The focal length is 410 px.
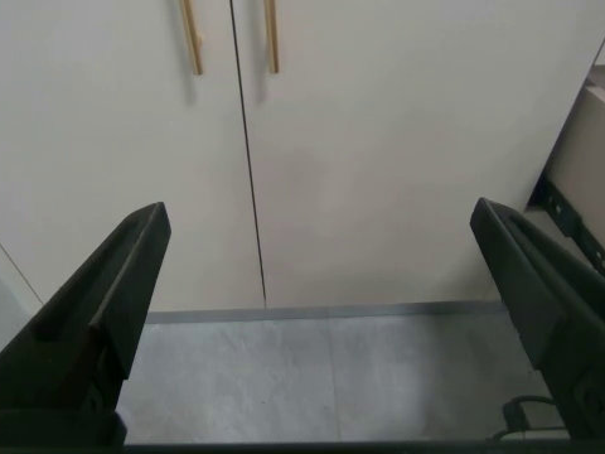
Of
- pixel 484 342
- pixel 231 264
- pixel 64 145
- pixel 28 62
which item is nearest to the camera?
pixel 28 62

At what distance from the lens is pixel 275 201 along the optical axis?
52.4 centimetres

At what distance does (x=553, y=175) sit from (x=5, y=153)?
2.192 feet

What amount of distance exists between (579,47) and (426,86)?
0.497 ft

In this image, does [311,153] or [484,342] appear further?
[484,342]

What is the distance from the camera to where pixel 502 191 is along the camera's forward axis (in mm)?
530

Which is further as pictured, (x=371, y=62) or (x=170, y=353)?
(x=170, y=353)

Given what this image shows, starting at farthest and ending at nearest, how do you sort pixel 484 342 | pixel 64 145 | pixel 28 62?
pixel 484 342 → pixel 64 145 → pixel 28 62

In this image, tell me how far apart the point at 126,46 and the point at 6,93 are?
0.148m

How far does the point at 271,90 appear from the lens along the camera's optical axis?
1.384 feet

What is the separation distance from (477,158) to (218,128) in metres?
0.307

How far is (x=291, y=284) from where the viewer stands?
0.643 metres

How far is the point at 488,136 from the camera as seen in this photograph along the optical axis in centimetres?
47.4

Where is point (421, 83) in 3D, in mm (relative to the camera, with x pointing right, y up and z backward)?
(123, 149, -425)

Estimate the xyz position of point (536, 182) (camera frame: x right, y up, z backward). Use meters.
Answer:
(0.298, 0.057, -0.524)

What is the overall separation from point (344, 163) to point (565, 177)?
27.1cm

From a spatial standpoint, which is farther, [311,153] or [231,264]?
[231,264]

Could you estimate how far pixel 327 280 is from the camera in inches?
25.12

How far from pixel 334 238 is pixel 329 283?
0.325ft

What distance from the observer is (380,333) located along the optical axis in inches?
29.92

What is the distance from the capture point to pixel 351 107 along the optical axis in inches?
17.31

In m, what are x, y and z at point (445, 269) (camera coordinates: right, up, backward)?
(0.219, -0.065, -0.630)

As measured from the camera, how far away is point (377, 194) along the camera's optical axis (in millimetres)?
524
